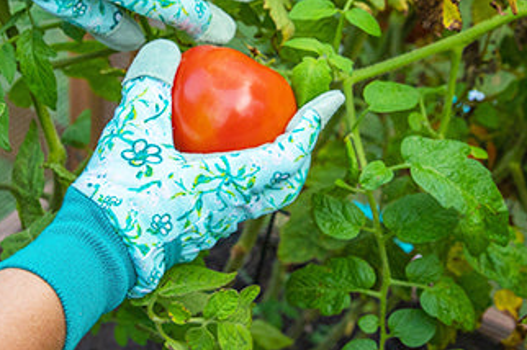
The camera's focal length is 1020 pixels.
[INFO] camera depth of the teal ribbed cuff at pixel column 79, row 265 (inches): 23.9
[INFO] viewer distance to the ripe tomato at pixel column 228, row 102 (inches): 26.3
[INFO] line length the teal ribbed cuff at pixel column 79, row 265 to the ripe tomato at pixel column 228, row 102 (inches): 5.8
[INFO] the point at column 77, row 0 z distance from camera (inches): 27.3
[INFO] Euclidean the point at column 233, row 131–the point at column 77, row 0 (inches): 5.4
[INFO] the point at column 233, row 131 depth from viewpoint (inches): 26.7
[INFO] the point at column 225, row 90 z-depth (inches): 26.4
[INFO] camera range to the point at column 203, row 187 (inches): 25.7
